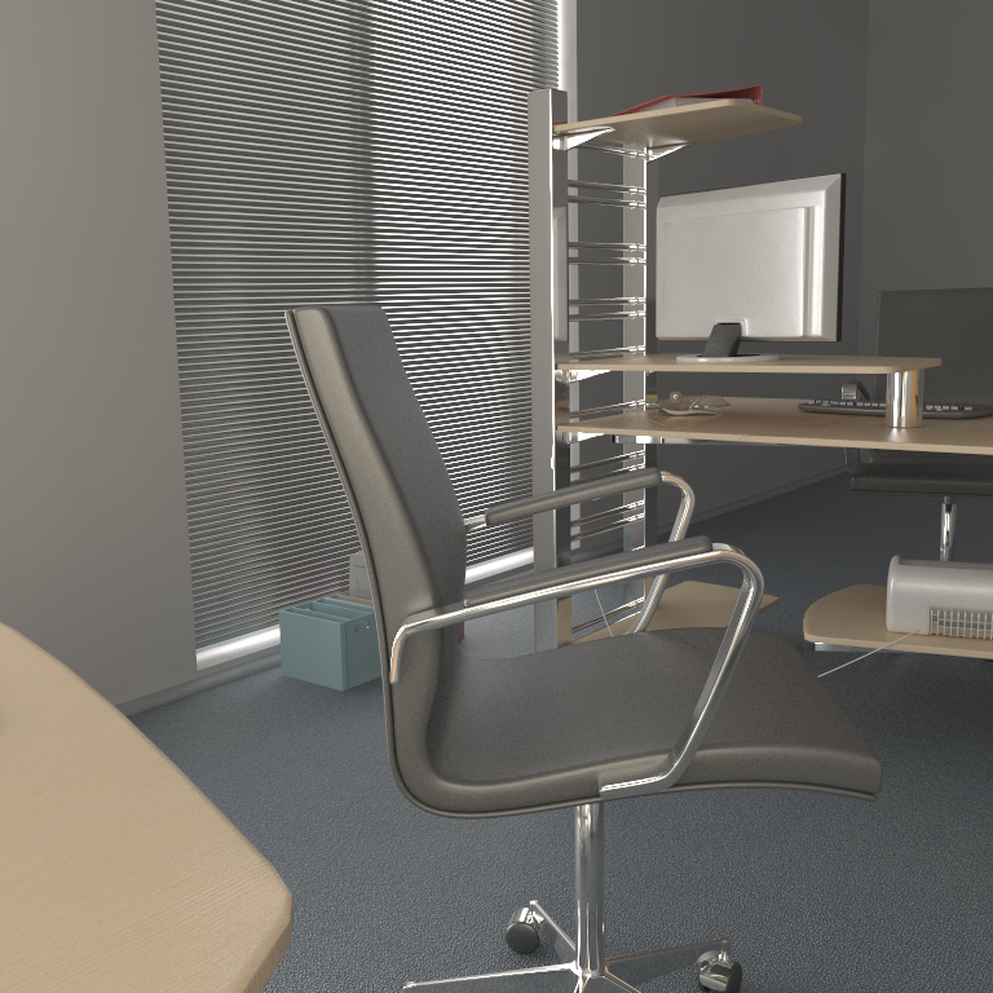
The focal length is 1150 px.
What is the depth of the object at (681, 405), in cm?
321.7
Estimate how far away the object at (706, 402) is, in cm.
337.5
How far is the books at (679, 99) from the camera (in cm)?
288.5
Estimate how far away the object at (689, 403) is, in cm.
311.1
